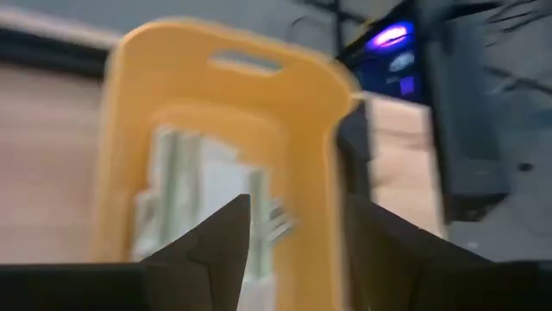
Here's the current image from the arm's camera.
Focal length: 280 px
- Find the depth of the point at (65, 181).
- 176 millimeters
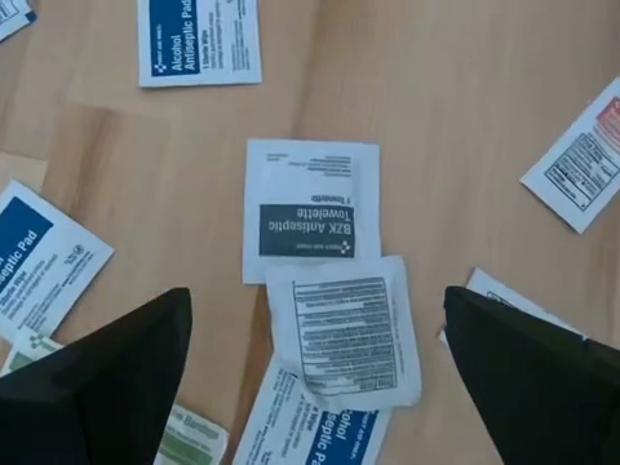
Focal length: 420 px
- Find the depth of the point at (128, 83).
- 165 millimeters
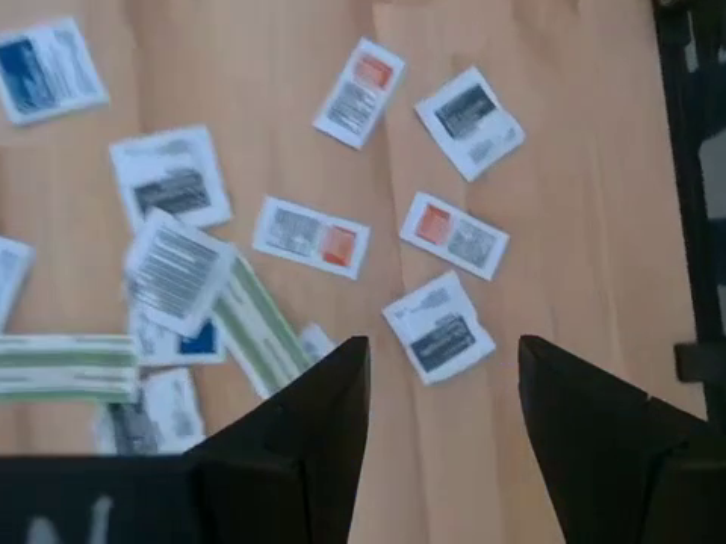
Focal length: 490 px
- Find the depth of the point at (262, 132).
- 288 millimeters
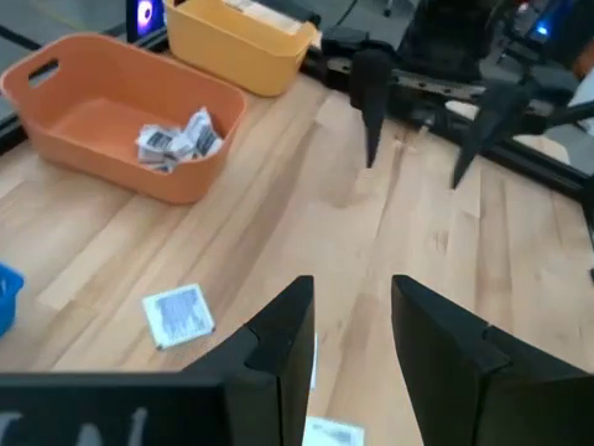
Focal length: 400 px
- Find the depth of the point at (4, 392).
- 35 millimeters
